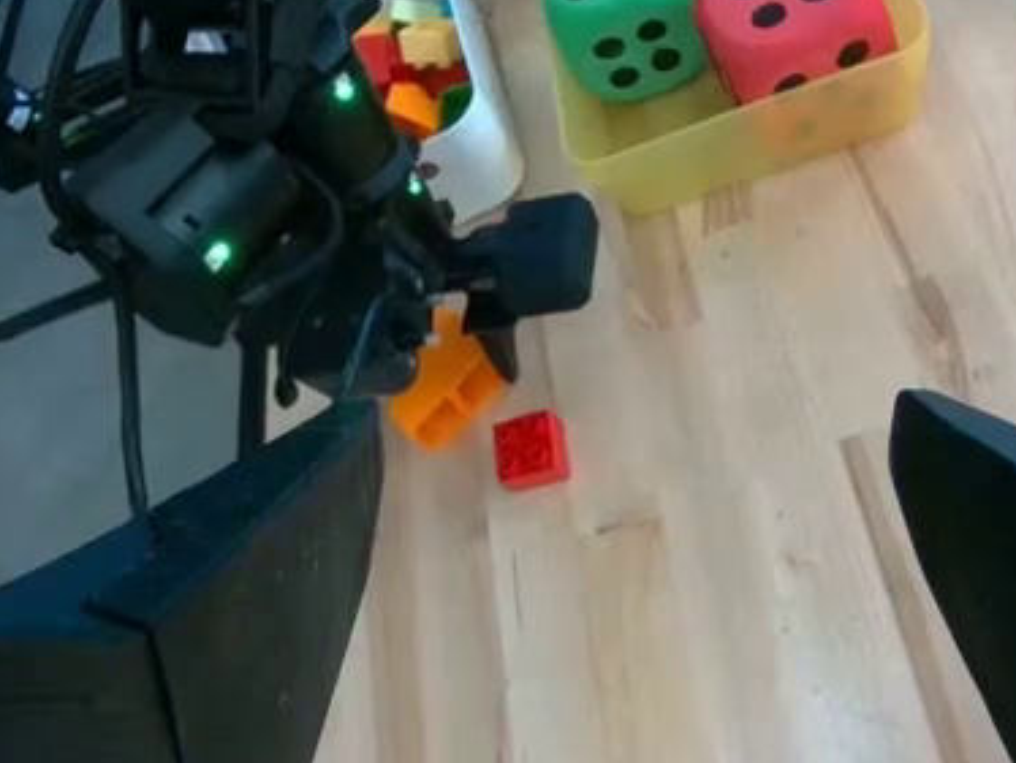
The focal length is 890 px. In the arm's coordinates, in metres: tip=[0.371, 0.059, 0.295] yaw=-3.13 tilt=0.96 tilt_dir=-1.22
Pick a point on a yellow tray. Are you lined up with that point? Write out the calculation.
Yellow tray: at (620, 164)
Spot straight below the gripper: (932, 693)
Error right in the picture ≈ -0.099 m
Error up in the picture ≈ 0.250 m
Picture right, in the arm's axes = (cos(yaw), sin(yaw)) = (cos(-3.13), sin(-3.13)) = (-1.000, -0.012)
Picture up, in the arm's axes = (-sin(yaw), cos(yaw)) = (0.012, -1.000)
Move = error right · picture right + error up · picture up = -0.099 · (-1.000, -0.012) + 0.250 · (0.012, -1.000) = (0.102, -0.249) m
Goal = tip + move = (0.371, 0.059) + (0.102, -0.249) = (0.473, -0.190) m
Length of the move = √(0.102² + (-0.249)²) = 0.269 m
Lined up (within 0.02 m)? 0.269 ≥ 0.02, so no
